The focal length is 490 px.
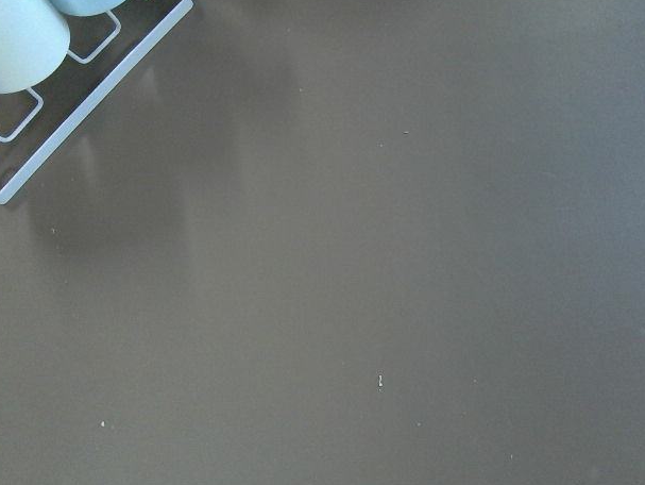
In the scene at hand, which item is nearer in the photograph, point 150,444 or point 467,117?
point 150,444

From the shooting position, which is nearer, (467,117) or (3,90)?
(3,90)

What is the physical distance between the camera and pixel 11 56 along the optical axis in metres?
0.297

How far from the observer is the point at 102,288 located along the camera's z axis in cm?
38.1

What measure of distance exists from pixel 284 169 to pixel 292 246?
0.061 metres

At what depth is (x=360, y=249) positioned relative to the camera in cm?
37.8

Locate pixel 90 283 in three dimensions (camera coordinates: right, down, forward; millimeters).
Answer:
(-178, 32, 382)

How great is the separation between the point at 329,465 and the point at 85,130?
321mm

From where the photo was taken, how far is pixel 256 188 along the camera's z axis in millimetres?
387

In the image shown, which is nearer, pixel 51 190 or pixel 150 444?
pixel 150 444

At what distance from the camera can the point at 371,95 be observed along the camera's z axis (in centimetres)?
39.4

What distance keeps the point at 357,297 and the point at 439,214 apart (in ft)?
0.294

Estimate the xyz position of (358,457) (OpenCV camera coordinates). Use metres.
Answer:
(0.026, 0.156, 0.359)

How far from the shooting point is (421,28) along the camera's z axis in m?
0.400

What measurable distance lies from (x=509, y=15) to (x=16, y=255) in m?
0.436

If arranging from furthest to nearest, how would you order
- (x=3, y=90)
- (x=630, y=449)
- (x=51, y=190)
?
(x=51, y=190) → (x=630, y=449) → (x=3, y=90)

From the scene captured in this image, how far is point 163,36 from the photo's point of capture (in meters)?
0.406

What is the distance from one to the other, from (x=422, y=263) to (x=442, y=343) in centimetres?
6.1

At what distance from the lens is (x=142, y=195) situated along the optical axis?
1.277 feet

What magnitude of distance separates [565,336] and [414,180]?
0.530 ft

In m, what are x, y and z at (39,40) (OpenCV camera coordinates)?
(-0.174, -0.124, 0.304)

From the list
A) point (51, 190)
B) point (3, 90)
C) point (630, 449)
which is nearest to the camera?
point (3, 90)

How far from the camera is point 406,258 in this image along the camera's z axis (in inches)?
14.82
